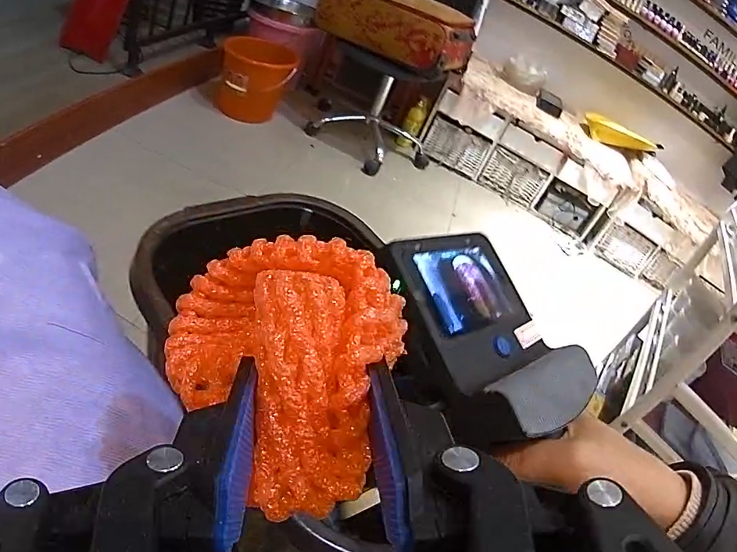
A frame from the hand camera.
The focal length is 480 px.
Quick check: the orange bucket at (259, 69) wider than 0.48 metres? Yes or no?

No.

Camera distance of the orange bucket at (259, 69) (m)? Just the number.

1.6

If you stretched a string from the orange bucket at (259, 69) straight to the stool at (351, 51), how long would it be (m)? Just the number.

0.3

